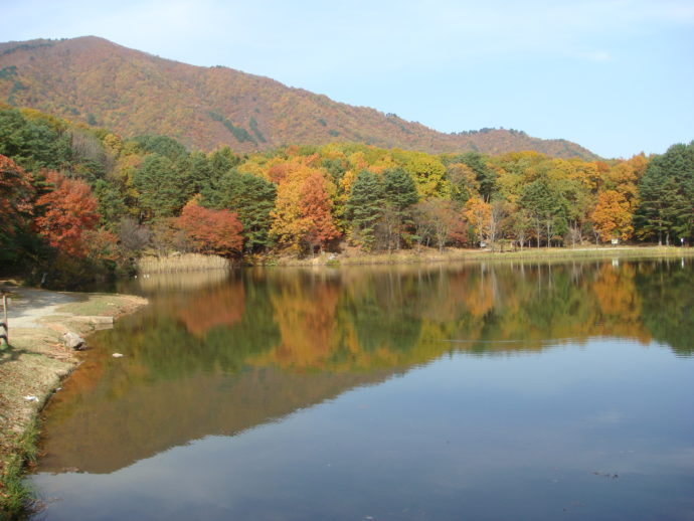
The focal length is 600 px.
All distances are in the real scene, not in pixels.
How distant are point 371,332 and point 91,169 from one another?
134ft

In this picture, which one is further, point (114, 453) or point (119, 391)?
point (119, 391)

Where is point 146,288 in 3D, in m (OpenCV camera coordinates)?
(-12.19, 1.68, 36.72)

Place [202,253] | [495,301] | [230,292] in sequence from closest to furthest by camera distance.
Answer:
[495,301]
[230,292]
[202,253]

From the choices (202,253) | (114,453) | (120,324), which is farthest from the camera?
(202,253)

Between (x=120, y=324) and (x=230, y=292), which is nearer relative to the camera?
(x=120, y=324)

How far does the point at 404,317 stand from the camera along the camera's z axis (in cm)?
2283

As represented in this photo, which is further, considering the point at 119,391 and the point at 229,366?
the point at 229,366

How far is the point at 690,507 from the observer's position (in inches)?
284

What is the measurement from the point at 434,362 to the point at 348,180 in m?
49.6

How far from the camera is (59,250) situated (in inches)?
1187

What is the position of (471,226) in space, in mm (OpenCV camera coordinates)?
(13150, -3567, 64000)

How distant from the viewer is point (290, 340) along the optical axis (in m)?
18.8

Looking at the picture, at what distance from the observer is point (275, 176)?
212 feet

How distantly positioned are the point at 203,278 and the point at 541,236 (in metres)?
37.6

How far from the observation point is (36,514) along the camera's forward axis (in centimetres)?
734

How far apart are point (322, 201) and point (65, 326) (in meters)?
41.0

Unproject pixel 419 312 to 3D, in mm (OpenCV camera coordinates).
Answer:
(2884, 2048, 23906)

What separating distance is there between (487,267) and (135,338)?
113ft

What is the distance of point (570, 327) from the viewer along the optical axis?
1958 cm

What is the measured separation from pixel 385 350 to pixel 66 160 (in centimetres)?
4530

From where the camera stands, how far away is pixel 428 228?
58.8 metres

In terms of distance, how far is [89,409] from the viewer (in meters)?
11.6
